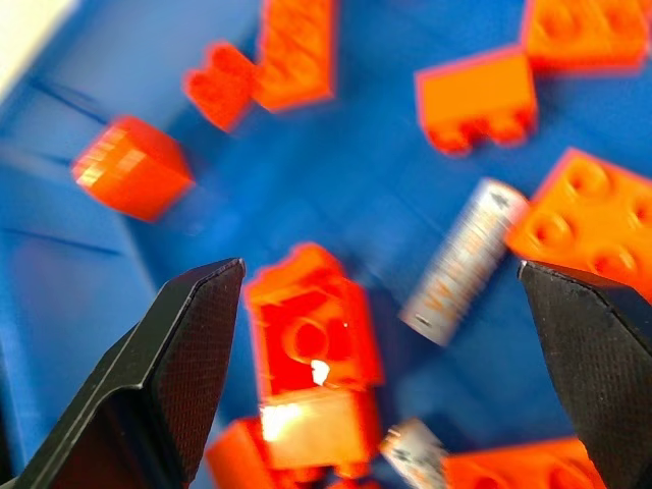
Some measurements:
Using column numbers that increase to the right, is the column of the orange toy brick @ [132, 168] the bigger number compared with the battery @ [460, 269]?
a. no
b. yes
a.
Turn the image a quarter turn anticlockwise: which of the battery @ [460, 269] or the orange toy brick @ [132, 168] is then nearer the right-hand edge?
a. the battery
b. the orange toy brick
a.
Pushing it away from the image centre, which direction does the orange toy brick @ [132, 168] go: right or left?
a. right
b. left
b.
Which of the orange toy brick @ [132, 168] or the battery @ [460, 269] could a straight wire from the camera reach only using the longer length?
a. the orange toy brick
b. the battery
a.
